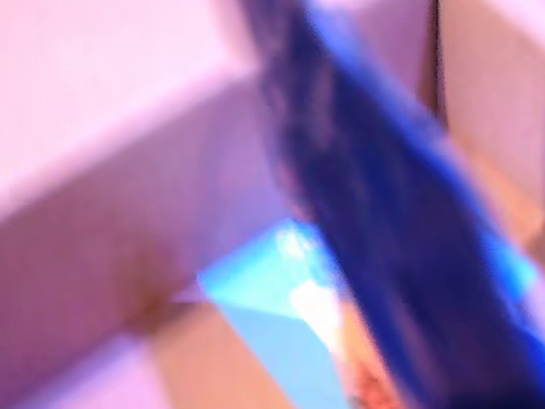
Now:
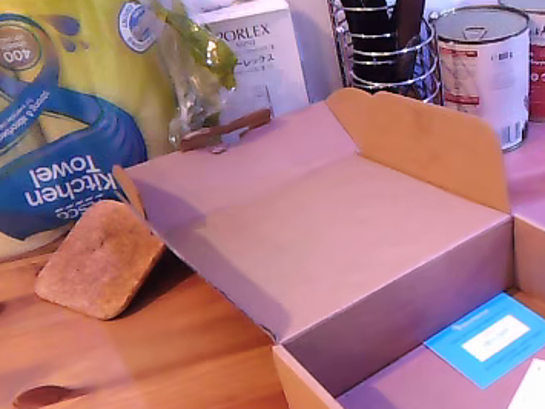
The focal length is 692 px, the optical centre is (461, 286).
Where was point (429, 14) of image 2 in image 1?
out of view
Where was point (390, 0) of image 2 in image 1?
out of view
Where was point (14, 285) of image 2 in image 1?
out of view
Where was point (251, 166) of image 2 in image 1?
out of view
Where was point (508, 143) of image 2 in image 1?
out of view
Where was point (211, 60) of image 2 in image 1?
out of view
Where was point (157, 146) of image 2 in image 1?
out of view
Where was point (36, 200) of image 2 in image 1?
out of view
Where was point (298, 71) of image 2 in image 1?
out of view
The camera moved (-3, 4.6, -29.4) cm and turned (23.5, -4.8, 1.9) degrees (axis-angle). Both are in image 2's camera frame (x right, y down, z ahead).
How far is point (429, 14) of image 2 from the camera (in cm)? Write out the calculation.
Match in image 1: out of view, so can't triangulate
Estimated depth: about 73.9 cm
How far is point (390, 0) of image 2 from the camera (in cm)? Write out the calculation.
Match in image 1: out of view, so can't triangulate
Estimated depth: about 63.8 cm
